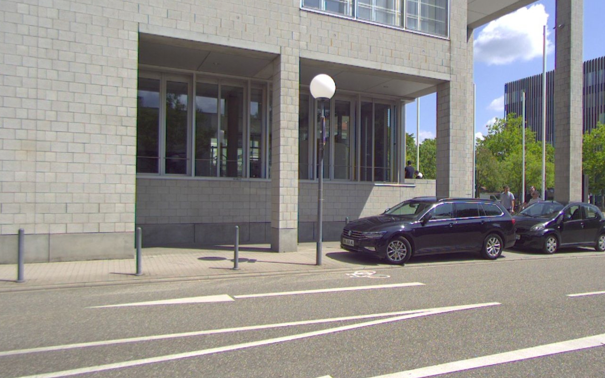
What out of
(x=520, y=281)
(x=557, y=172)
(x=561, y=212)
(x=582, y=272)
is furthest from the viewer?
(x=557, y=172)

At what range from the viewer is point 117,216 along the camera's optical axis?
10.2 m

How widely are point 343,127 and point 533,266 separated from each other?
26.7 ft

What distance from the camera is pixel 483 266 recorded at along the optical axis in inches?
375

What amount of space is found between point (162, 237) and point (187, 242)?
3.63ft

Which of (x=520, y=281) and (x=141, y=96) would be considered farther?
(x=141, y=96)

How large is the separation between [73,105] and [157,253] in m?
3.39

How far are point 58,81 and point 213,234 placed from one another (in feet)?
18.4

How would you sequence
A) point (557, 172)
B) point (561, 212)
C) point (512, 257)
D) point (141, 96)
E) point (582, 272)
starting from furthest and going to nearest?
1. point (141, 96)
2. point (557, 172)
3. point (561, 212)
4. point (512, 257)
5. point (582, 272)

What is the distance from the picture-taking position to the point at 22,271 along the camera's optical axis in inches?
316

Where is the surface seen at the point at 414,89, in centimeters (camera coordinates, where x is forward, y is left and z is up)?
(1565, -386, 328)

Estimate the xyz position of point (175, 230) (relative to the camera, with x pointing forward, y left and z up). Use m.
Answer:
(13.20, 3.53, -1.11)

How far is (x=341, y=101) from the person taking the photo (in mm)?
18987

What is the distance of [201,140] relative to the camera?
855 inches

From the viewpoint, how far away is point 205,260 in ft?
31.0

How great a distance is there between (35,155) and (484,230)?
10120 millimetres

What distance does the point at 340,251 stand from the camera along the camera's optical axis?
35.9 feet

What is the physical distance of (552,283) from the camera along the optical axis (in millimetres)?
7437

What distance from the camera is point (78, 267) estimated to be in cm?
851

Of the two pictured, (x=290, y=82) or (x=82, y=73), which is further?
(x=290, y=82)

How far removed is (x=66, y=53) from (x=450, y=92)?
10.1 meters

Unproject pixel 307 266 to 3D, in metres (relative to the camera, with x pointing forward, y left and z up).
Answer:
(9.32, -0.11, -1.49)
